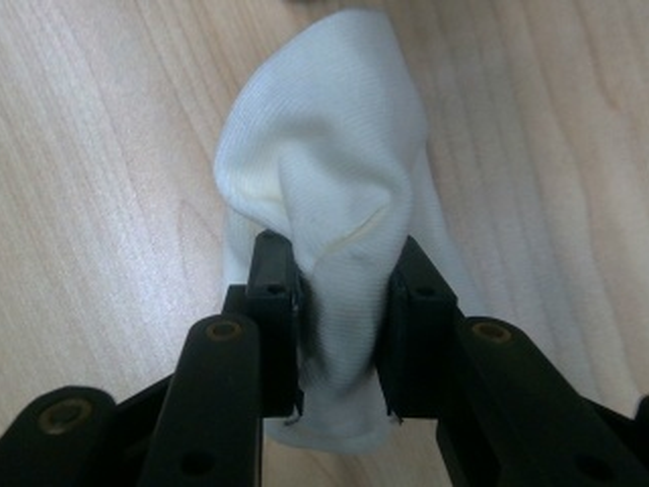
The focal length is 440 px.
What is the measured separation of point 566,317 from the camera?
14.3 cm

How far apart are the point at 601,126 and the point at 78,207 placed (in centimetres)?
15.6

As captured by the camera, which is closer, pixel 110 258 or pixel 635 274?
pixel 110 258

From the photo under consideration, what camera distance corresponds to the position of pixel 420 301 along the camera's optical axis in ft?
0.256

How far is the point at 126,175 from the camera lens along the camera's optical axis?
0.122 meters

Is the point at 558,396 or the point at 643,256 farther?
the point at 643,256

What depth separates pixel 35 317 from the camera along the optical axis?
0.123 m

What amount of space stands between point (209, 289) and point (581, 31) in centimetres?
13.2

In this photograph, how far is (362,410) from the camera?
0.102 m

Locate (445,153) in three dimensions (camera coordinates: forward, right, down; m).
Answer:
(0.133, 0.035, -0.027)

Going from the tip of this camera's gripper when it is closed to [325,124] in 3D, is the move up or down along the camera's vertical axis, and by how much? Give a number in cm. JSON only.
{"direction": "up", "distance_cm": 3.1}

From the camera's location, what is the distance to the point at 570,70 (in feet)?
0.443

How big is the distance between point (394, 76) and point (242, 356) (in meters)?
0.060

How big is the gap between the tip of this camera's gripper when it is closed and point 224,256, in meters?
0.033

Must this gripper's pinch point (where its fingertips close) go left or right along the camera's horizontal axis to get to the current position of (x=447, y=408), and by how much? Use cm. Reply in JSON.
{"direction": "right", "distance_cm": 2.2}

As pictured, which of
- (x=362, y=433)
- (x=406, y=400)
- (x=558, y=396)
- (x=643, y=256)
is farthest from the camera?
(x=643, y=256)

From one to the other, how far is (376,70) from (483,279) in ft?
0.258

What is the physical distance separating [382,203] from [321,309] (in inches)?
0.94

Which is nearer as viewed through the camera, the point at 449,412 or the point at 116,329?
the point at 449,412

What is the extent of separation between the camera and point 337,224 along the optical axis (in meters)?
0.085

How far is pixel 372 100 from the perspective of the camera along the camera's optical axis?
0.274 feet

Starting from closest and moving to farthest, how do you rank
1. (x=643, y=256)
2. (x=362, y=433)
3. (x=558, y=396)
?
1. (x=558, y=396)
2. (x=362, y=433)
3. (x=643, y=256)

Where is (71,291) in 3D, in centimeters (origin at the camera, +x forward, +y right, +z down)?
(12.4, -7.5, 1.4)

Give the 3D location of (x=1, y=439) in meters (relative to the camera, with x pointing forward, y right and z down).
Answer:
(0.051, -0.041, 0.025)

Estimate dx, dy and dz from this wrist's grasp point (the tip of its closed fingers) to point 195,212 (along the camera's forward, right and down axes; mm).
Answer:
(13, -37, -18)

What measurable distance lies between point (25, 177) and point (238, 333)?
92 mm

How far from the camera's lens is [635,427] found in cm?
6.6
